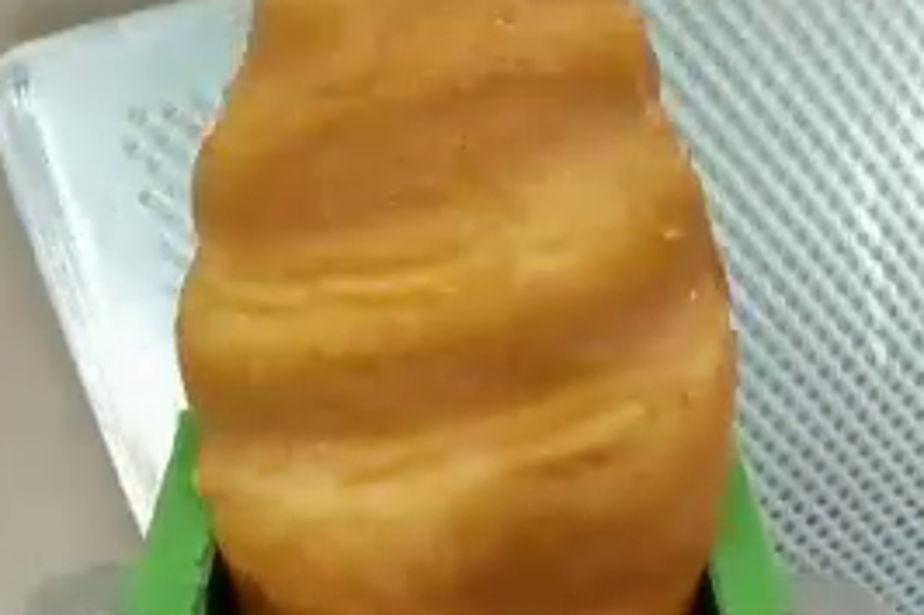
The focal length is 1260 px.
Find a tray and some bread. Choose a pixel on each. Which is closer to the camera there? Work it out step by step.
Tray: pixel (856, 5), depth ≈ 33.2 cm
Bread: pixel (463, 352), depth ≈ 10.6 cm
Comparison: 10.6 < 33.2
Closer: bread
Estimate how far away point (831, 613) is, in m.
0.108
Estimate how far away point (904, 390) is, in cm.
37.9
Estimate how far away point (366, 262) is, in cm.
10.8
